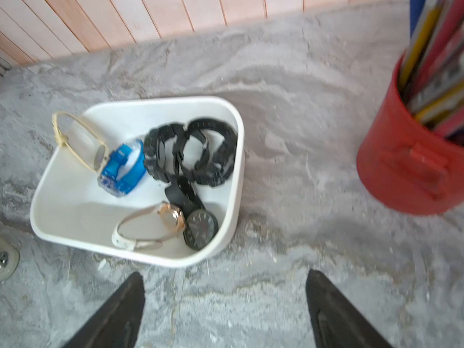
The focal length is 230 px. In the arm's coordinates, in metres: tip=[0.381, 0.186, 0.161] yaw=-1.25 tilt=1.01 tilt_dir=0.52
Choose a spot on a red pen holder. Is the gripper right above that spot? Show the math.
Red pen holder: at (425, 174)
Going straight down, the gripper lands at: (274, 291)
Error right in the image ≈ 0.114 m
Error up in the image ≈ 0.062 m
Image right, in the arm's axes = (cos(yaw), sin(yaw)) = (cos(-1.25), sin(-1.25)) = (0.315, -0.949)
Image up, in the arm's axes = (-sin(yaw), cos(yaw)) = (0.949, 0.315)
Move = error right * image right + error up * image up = 0.114 * (0.315, -0.949) + 0.062 * (0.949, 0.315) = (0.095, -0.089) m
New position = tip + move = (0.381, 0.186) + (0.095, -0.089) = (0.476, 0.097) m
Length of the move = sqrt(0.095^2 + (-0.089)^2) = 0.130 m
Lined up (within 0.02 m)? 0.130 >= 0.02, so no
